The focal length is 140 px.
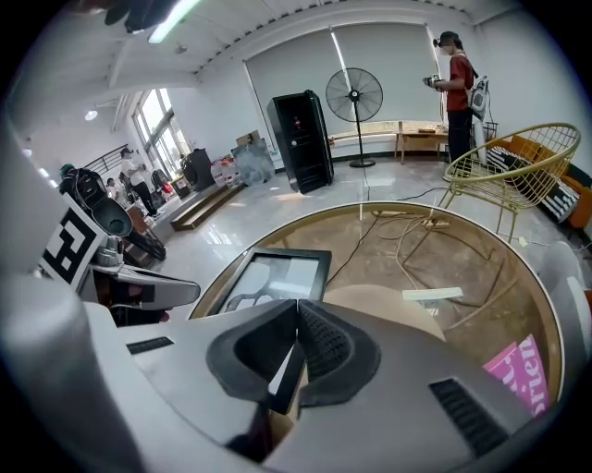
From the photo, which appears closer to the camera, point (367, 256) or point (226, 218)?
point (367, 256)

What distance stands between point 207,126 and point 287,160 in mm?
2994

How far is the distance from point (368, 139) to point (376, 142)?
5.82 inches

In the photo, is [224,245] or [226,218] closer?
[224,245]

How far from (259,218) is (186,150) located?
4.34m

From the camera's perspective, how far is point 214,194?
8.101 ft

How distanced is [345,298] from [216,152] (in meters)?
4.14

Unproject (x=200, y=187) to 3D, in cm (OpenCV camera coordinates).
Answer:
(-228.0, -107.2, 294.5)

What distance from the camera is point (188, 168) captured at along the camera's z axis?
8.662ft

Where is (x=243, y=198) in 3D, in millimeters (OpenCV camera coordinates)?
(-847, -568, 2222)

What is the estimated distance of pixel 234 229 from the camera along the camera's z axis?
4.629 ft

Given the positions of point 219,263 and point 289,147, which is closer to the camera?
point 219,263

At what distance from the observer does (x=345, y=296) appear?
0.43 meters

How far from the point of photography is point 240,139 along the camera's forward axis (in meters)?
2.63

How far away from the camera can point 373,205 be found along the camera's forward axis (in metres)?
0.30

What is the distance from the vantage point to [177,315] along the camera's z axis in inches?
29.99

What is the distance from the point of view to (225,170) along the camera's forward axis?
255.7 cm
